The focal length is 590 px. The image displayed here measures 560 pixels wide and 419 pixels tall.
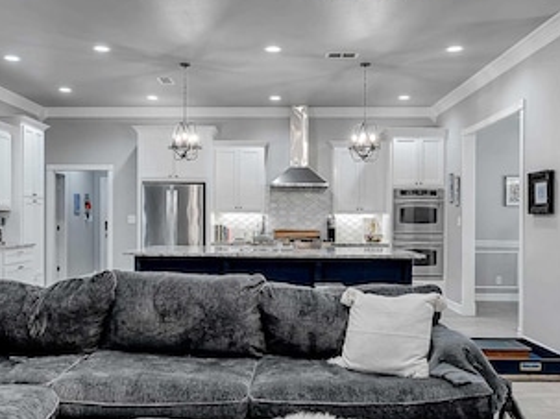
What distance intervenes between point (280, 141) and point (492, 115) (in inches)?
129

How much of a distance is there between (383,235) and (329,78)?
2.52 meters

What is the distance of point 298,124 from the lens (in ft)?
27.2

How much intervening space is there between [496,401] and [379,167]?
5910 millimetres

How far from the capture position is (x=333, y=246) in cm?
673

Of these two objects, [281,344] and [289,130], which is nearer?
[281,344]

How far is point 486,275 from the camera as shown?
28.6 ft

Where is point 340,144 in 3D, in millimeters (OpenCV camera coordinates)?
(880, -920, 8360)

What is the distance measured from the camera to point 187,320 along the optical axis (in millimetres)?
3213

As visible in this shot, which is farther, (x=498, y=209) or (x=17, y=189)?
(x=498, y=209)

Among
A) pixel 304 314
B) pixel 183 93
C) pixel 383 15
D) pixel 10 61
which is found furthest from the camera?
pixel 183 93

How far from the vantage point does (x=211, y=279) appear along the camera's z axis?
11.1 feet

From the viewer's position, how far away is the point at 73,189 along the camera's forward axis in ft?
29.6

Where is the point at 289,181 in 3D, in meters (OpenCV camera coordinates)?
(0.13, -0.36, 7.69)

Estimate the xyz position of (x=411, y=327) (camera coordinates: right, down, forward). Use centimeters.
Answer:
(65, 58, 286)

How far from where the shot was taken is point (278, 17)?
4827 mm

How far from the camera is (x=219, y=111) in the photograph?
8546 millimetres

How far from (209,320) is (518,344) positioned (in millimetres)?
1660

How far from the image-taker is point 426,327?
9.44ft

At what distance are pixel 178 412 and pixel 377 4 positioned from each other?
3.30 m

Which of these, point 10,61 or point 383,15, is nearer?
point 383,15

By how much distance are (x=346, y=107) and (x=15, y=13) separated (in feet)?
15.6

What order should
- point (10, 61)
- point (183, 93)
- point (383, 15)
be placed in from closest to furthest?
point (383, 15)
point (10, 61)
point (183, 93)
